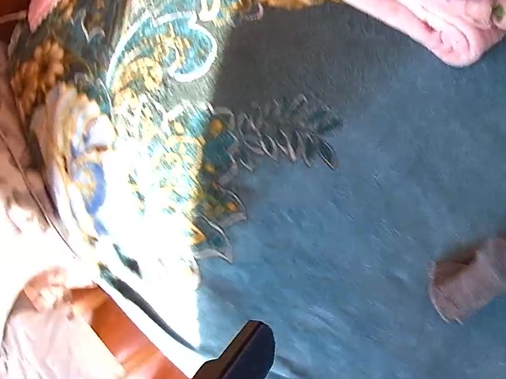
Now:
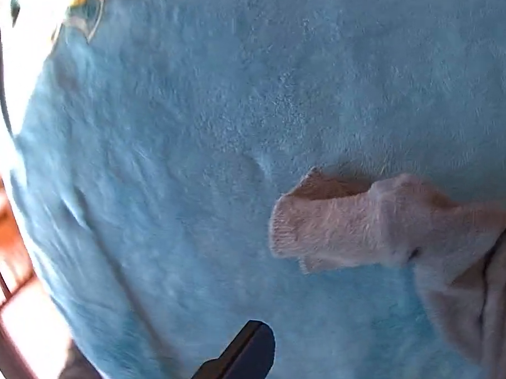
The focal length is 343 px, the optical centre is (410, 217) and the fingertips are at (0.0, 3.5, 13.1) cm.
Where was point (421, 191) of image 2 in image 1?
out of view
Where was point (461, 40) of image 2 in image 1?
[465, 129]
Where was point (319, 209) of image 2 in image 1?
[456, 284]
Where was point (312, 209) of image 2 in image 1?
[452, 286]
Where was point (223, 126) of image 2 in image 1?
[364, 267]
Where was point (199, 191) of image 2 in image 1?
[370, 312]
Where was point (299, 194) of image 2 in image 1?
[438, 281]
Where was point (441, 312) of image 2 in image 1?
out of view
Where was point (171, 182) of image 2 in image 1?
[349, 317]
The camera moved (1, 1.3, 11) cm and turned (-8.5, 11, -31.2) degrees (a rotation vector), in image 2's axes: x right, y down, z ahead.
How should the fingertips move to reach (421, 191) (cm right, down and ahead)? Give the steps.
Match in image 1: out of view, so can't triangulate
Depth by eye ≈ 19.7 cm
Right of the camera = (x - centre x) · depth / focal length = (421 - 410) · 19.7 / 343 = 0.6 cm
Down from the camera = (y - centre y) · depth / focal length = (191 - 217) · 19.7 / 343 = -1.5 cm
Offset = (right, down, depth) - fingertips = (0.6, -1.5, 19.7) - (0.0, 3.5, 13.1) = (0.6, -5.0, 6.6) cm
Would the fingertips close on that exact spot? no
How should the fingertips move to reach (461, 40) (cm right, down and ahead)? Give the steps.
Match in image 1: (465, 129)
Lens distortion: too large to triangulate
Depth by eye ≈ 20.1 cm
Right of the camera ≈ 3.3 cm
Down from the camera ≈ -11.6 cm
Offset = (right, down, depth) - fingertips = (3.3, -11.6, 20.1) - (0.0, 3.5, 13.1) = (3.3, -15.1, 7.0) cm
Would the fingertips close on that exact spot? no
